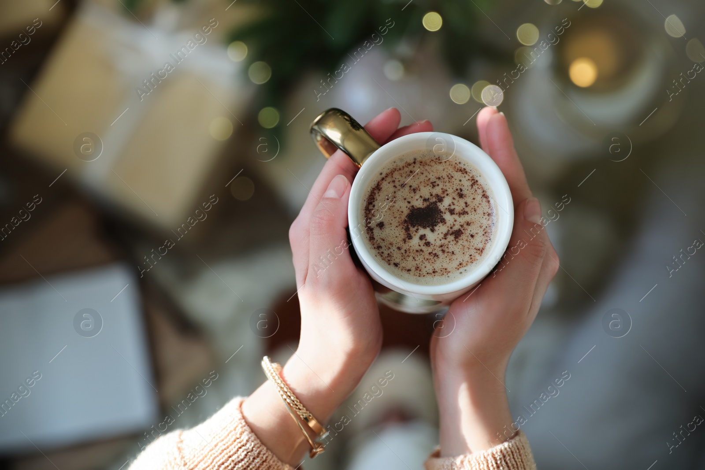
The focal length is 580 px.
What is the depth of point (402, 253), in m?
0.294
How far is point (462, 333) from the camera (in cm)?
32.0
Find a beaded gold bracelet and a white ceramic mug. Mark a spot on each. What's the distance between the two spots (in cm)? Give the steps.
Beaded gold bracelet: at (294, 406), depth ≈ 31.9 cm
White ceramic mug: at (370, 165), depth ≈ 28.9 cm
Offset in the image plane ≈ 13.6 cm
Depth offset = 31.9 - 28.9 = 3.0 cm
Straight-line distance = sqrt(offset in the image plane^2 + depth offset^2) = sqrt(13.6^2 + 3.0^2) = 13.9 cm
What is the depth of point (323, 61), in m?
0.456
